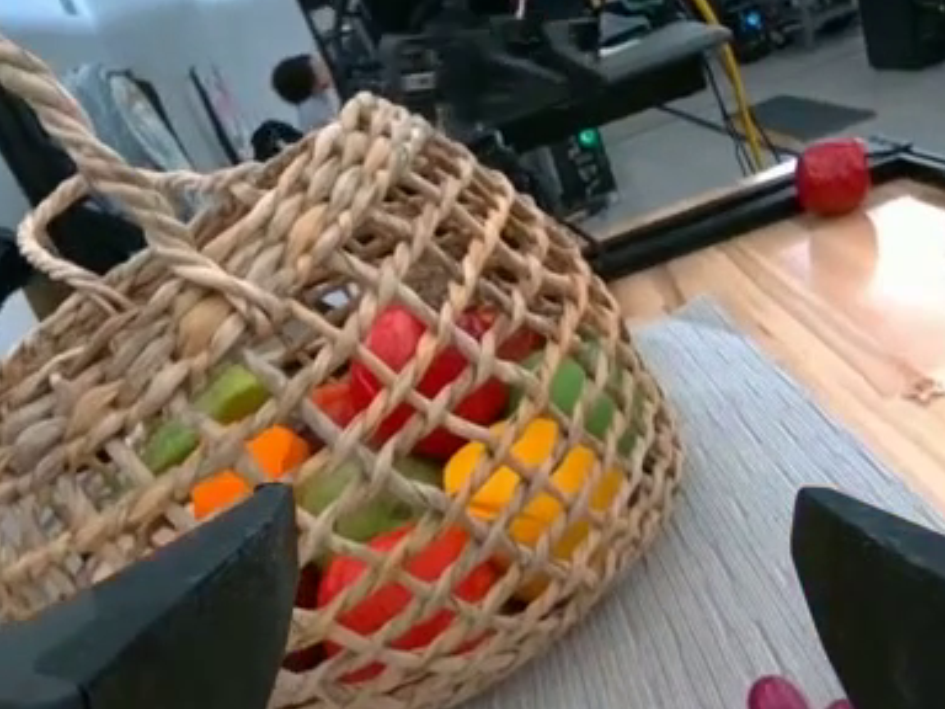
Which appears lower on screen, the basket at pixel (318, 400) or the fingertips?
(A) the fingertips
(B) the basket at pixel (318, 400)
A
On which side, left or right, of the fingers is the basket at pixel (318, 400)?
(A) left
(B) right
A
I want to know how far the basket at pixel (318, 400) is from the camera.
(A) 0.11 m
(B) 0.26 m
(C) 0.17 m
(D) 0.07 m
B
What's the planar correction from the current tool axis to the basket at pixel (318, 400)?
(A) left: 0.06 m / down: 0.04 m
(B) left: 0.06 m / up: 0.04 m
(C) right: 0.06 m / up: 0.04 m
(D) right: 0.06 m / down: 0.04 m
A
